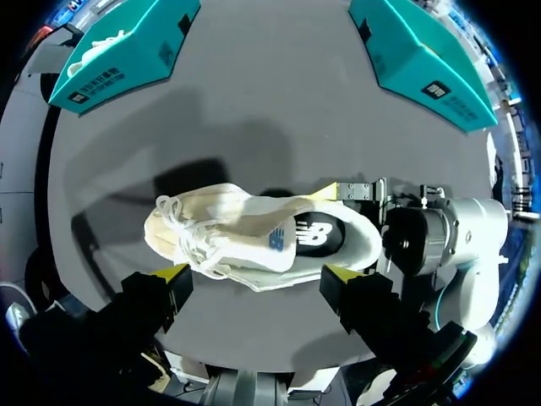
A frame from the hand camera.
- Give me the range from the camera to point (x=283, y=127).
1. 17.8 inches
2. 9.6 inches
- 2.
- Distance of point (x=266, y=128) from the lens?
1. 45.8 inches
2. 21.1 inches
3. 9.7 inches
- 3.
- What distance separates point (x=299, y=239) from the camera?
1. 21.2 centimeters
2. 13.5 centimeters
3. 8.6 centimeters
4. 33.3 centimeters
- 1.
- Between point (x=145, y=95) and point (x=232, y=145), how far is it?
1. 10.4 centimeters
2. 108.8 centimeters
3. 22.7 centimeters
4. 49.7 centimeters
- 3.
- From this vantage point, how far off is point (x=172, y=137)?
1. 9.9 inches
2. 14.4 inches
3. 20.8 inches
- 1.
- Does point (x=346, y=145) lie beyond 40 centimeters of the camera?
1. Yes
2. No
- 2.
